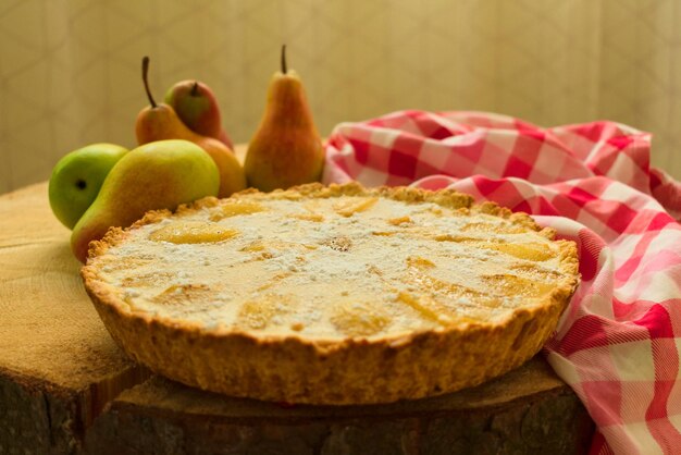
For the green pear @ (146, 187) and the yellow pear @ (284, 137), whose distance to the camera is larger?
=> The yellow pear is the farther one.
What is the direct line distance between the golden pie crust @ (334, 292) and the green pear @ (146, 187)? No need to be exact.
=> approx 19 cm
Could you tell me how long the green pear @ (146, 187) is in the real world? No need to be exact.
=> Approximately 10 cm.
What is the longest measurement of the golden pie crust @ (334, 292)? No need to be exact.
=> I'd put the golden pie crust @ (334, 292) at 24 cm.
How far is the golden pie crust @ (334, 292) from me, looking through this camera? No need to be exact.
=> Roughly 64 cm.
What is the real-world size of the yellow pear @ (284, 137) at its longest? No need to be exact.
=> 10 cm end to end.
